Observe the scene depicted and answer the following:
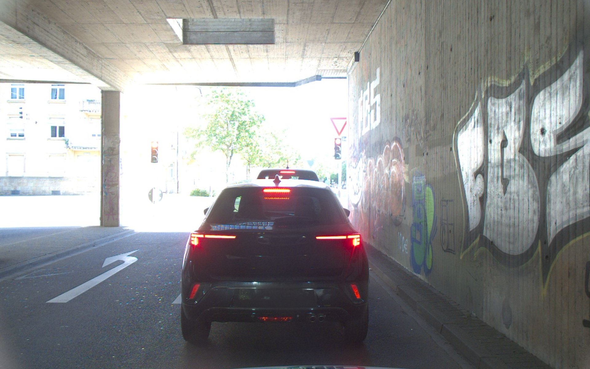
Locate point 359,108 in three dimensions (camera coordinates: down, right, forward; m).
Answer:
(-1.92, 1.65, 13.72)

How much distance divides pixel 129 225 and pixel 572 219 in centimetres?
1467

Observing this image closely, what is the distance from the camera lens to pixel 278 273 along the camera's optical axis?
4.24 m

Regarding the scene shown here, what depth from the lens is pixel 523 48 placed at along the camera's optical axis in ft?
14.9

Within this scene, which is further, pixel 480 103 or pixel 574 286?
pixel 480 103

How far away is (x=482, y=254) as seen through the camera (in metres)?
5.41

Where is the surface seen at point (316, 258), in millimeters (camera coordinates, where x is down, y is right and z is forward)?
(659, 155, 4442)

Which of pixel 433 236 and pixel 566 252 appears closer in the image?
pixel 566 252

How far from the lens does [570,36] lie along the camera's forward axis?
384 cm

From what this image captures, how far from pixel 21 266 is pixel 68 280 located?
49.6 inches

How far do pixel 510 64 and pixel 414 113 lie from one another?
132 inches

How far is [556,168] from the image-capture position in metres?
4.02

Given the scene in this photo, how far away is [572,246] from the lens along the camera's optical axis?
12.3 feet

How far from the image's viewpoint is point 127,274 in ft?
26.6

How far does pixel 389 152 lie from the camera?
32.8 ft

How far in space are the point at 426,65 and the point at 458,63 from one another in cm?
131

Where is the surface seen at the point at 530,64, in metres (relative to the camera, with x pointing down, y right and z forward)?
(-0.99, 2.05, 4.41)

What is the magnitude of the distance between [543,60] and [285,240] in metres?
2.63

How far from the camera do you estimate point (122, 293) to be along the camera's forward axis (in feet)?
22.2

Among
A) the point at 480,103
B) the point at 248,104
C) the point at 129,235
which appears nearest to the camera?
the point at 480,103

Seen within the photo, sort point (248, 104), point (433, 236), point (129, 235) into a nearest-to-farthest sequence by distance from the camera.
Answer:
point (433, 236)
point (129, 235)
point (248, 104)

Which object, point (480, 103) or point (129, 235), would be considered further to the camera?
point (129, 235)

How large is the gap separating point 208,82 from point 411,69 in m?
10.3
